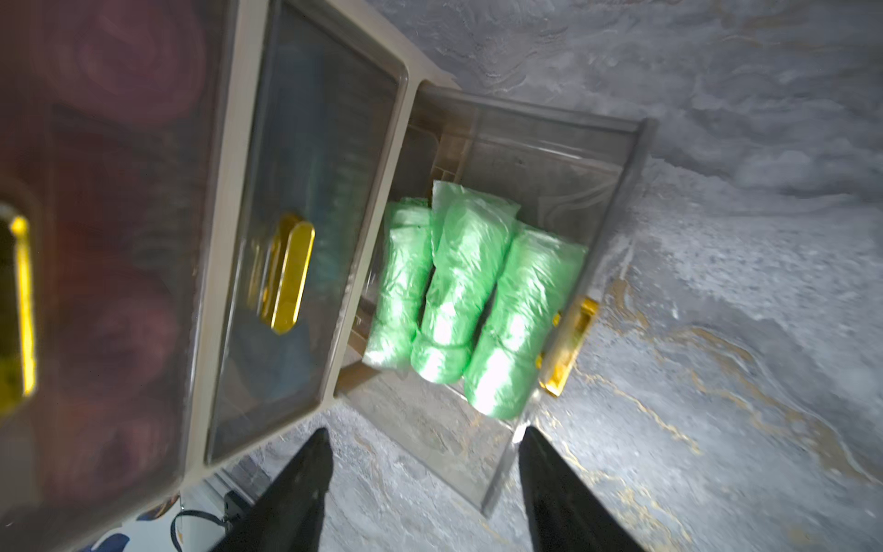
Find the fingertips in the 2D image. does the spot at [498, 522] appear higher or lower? lower
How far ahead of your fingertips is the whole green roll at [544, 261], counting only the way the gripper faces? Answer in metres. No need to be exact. 0.08 m
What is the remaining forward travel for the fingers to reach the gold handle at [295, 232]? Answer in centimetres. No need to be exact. 5 cm
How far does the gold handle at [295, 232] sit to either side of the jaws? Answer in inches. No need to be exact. left by 2 in
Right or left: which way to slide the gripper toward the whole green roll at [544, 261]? right
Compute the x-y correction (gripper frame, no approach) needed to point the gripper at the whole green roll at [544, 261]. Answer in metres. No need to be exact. right by 0.06 m, up by 0.02 m
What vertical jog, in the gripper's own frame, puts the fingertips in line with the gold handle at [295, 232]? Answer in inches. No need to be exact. up by 2 in
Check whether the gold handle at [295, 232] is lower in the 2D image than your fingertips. no
